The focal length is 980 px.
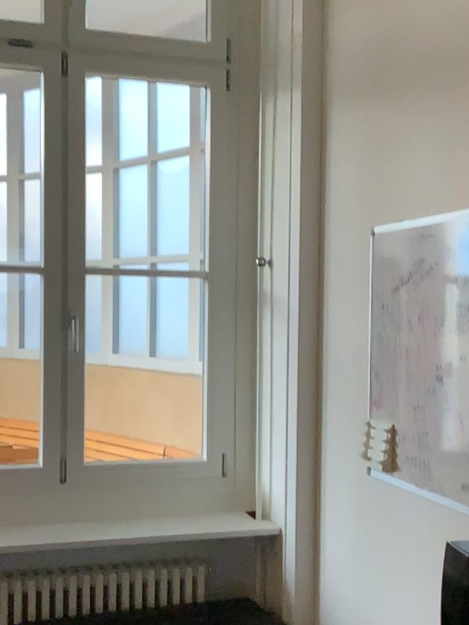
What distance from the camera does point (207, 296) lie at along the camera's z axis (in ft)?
12.6

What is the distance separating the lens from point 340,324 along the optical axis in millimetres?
3028

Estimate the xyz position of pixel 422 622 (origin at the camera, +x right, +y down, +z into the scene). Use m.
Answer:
(0.46, 0.76, 2.35)

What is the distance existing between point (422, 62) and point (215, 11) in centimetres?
155

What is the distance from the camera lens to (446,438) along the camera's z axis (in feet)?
7.62

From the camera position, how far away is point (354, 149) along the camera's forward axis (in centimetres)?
292

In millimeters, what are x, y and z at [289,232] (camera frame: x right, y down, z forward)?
(184, -267, 3258)

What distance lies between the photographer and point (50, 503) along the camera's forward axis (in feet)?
11.6

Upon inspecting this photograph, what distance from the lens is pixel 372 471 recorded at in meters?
2.77

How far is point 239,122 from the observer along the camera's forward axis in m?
3.79

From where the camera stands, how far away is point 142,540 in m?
3.44

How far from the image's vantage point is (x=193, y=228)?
12.7ft

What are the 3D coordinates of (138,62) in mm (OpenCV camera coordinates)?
(-362, -940, 3720)
